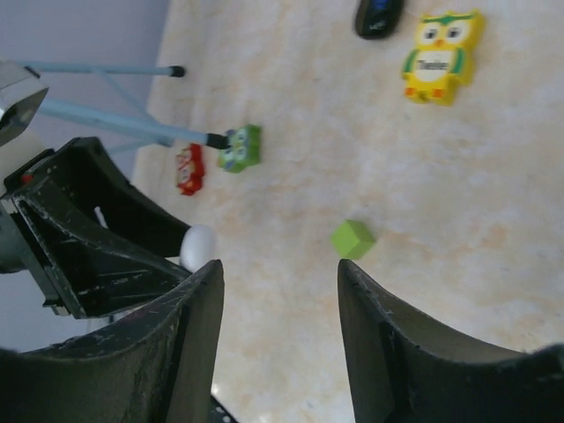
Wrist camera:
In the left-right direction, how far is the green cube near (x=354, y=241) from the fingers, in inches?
Around 2.3in to the right.
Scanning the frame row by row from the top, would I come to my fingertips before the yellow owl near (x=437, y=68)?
No.
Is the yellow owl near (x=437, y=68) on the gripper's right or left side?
From what I can see, right.
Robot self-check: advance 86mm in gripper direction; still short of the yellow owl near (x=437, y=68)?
Yes
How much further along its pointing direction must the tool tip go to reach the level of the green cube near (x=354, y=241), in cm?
Something like 11.0cm.
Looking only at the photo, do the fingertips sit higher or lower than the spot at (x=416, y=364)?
The fingertips are higher in the photo.
